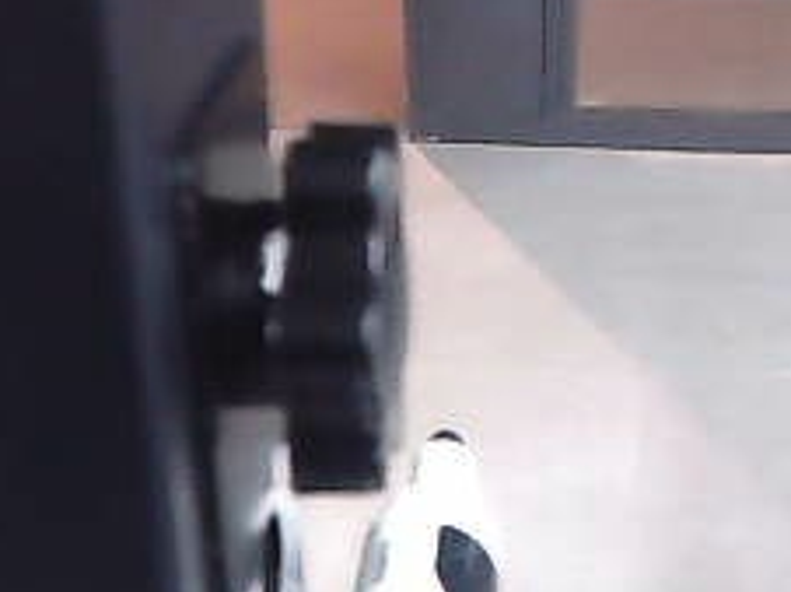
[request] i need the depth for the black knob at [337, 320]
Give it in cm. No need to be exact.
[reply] 10 cm or so.
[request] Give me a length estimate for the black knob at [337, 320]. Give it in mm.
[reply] Roughly 23 mm at its longest.
